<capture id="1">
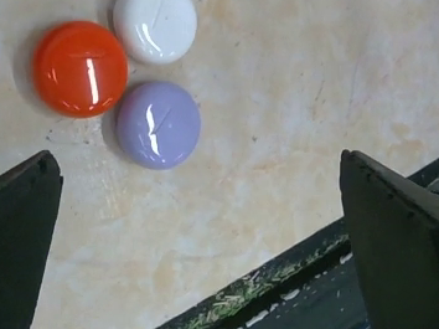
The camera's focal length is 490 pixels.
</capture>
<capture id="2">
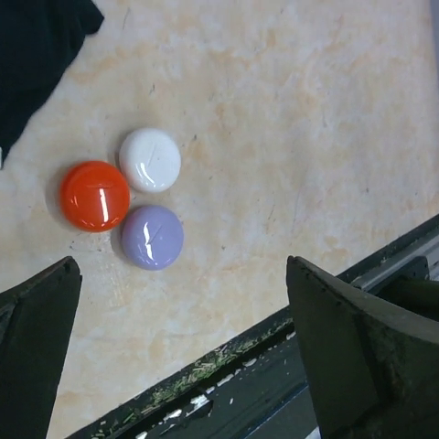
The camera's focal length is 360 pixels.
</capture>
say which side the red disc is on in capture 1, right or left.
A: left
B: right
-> A
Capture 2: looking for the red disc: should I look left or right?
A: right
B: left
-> B
